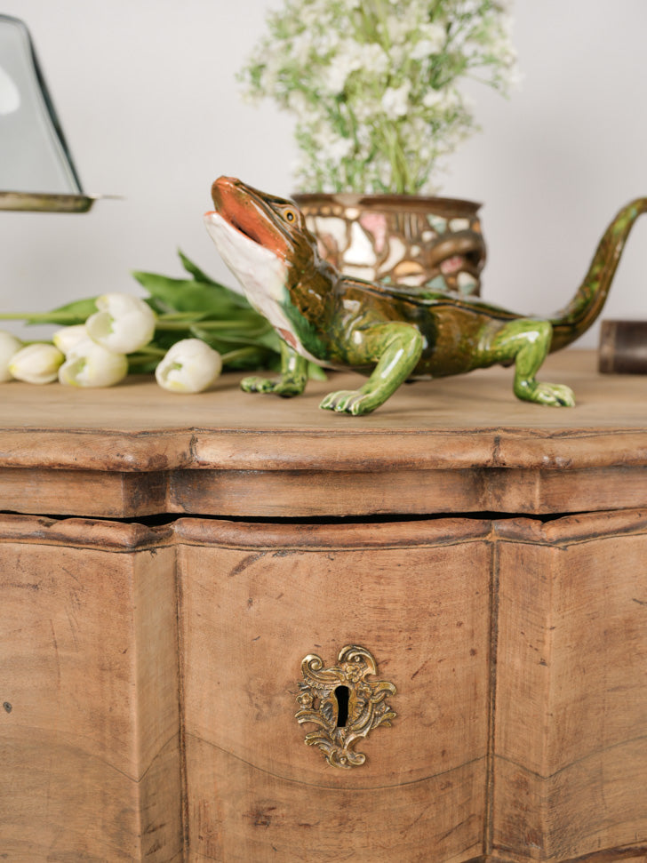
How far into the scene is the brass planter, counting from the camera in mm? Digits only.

1163

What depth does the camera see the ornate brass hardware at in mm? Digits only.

870

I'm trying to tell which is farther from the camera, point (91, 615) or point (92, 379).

point (92, 379)

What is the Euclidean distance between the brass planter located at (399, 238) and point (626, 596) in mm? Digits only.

435

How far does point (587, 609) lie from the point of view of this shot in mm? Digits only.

856

